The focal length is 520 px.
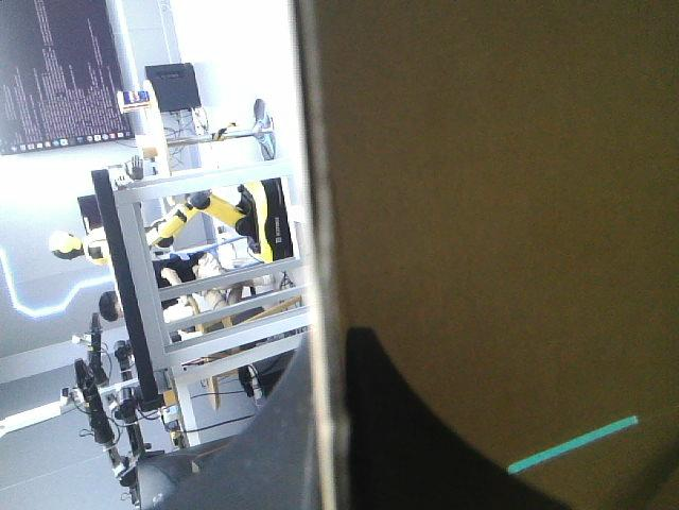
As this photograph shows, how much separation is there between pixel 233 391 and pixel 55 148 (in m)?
3.078

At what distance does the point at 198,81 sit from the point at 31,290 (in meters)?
2.273

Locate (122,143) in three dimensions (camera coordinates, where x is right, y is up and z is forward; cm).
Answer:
(-183.1, 72.9, 454.1)

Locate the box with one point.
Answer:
[488, 213]

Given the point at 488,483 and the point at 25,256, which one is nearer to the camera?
the point at 488,483

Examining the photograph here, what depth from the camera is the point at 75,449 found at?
11.031 ft

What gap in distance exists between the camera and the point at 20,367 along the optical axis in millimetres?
4149

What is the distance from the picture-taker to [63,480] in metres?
3.203

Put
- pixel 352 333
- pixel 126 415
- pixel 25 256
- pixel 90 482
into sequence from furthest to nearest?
pixel 25 256, pixel 90 482, pixel 126 415, pixel 352 333

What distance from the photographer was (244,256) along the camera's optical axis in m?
4.212

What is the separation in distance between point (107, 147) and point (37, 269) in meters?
1.139

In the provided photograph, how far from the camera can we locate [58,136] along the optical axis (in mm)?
4414

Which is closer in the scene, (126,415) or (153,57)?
(126,415)

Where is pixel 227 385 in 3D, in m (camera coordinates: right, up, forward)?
(-0.468, -0.678, 2.282)

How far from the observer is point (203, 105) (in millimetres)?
4859

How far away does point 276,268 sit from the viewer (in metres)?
3.042

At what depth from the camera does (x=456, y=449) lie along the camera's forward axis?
7.1 centimetres

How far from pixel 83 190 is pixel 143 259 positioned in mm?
3159
